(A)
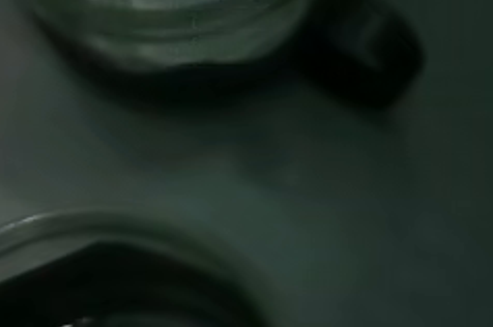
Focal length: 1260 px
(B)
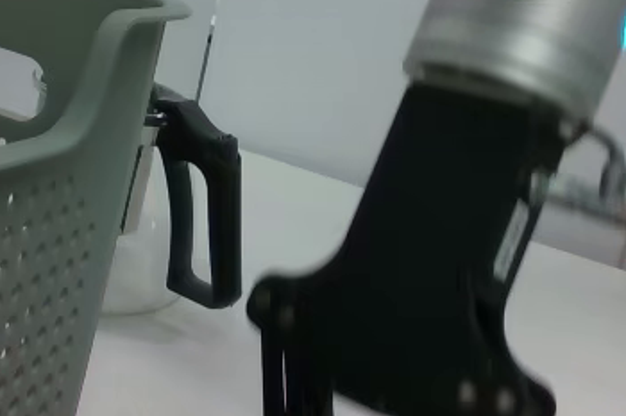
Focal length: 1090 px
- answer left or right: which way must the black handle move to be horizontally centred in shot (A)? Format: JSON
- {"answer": "left"}
